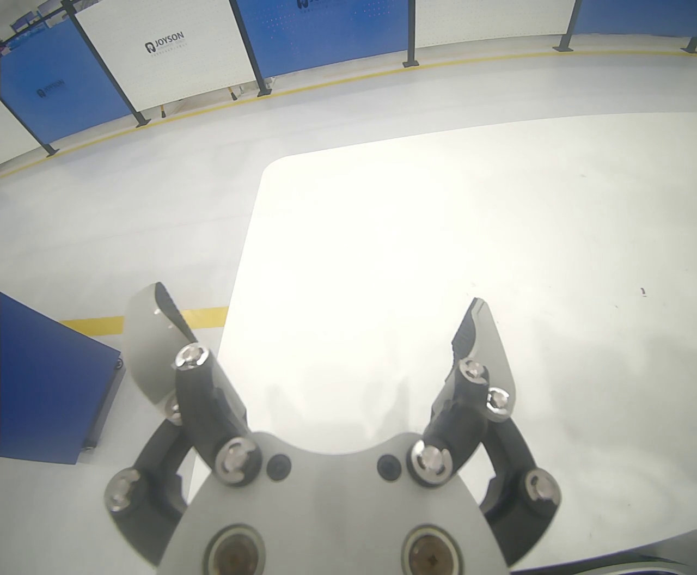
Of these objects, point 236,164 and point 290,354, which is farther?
point 236,164

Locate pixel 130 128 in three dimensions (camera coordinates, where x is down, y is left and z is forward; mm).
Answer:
(-1813, 2376, 2807)

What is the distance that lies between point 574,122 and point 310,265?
569 millimetres

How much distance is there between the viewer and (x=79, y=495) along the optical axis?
911mm

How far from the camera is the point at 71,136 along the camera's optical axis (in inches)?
117.95

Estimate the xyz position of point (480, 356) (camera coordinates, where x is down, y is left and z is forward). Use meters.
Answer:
(0.025, -0.051, 0.092)

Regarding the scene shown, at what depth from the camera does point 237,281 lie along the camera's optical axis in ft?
1.228

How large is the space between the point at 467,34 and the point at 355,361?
3277 millimetres

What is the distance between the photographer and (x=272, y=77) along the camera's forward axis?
2540 mm

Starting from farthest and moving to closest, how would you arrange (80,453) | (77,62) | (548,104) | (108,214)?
(77,62) > (108,214) > (548,104) > (80,453)

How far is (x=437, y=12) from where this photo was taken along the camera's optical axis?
206.7cm

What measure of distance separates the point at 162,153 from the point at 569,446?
10.021 feet

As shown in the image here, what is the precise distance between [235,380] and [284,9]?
9.964 feet

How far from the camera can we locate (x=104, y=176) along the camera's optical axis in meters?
2.273

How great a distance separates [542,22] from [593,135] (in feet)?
9.862

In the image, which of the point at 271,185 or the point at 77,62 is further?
the point at 77,62

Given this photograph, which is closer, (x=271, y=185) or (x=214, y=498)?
(x=214, y=498)

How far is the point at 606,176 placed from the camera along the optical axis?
0.369 meters

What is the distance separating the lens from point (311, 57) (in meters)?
2.395

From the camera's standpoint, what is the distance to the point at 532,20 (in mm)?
2050

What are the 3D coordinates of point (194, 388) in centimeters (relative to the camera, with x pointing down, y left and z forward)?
(3.0, 4.2, 7.5)

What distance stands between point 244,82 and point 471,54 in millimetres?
2216

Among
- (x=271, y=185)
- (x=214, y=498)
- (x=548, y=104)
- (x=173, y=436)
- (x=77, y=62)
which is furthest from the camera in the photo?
(x=77, y=62)
